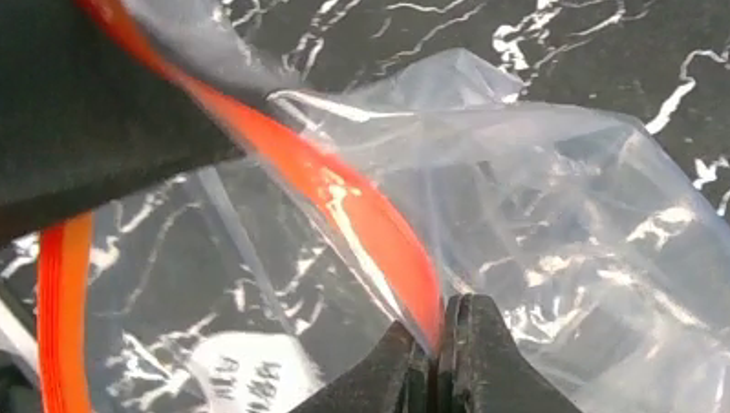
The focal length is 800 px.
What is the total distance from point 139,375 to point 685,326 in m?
0.268

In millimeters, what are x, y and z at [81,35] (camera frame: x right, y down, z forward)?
(-54, -33, 163)

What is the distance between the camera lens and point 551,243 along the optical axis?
1.255ft

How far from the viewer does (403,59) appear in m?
0.447

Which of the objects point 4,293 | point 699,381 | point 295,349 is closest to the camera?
point 699,381

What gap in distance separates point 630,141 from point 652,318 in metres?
0.093

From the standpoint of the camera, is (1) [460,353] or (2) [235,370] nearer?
(1) [460,353]

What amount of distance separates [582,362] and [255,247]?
0.178m

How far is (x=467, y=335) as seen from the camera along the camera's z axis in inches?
4.57

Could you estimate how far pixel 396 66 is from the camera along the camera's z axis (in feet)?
1.462

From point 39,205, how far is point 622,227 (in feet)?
0.963

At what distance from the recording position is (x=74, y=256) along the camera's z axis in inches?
6.40

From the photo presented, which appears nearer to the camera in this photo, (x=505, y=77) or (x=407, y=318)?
(x=407, y=318)

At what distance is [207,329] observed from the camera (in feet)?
1.357

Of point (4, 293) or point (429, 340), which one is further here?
point (4, 293)

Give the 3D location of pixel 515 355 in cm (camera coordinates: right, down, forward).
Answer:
(2.1, 2.0, 10.6)

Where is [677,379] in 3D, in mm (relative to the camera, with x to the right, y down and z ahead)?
(141, 78, 340)

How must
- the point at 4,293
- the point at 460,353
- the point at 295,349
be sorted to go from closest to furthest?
1. the point at 460,353
2. the point at 295,349
3. the point at 4,293

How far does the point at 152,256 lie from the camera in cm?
43.9

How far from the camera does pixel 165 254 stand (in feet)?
1.437

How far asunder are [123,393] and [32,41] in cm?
28.8

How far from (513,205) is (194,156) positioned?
0.258 m

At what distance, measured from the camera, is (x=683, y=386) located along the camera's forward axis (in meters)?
0.338
